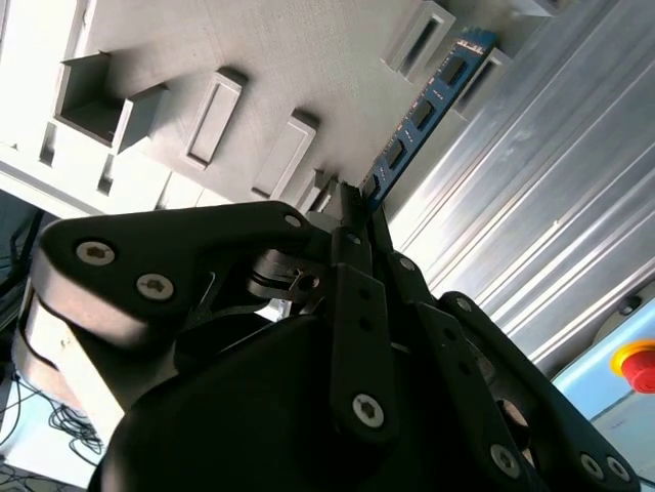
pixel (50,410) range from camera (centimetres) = 158.4
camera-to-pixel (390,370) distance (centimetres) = 7.8
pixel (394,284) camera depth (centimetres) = 11.8
